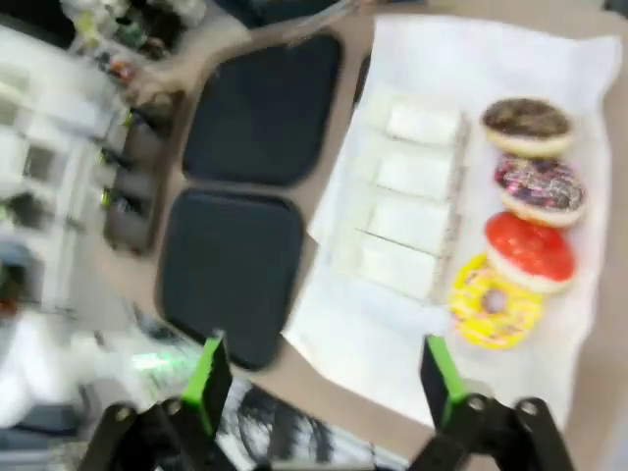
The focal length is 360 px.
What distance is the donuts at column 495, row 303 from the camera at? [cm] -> 30
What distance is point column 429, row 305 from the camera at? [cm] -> 36
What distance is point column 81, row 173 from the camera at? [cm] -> 375
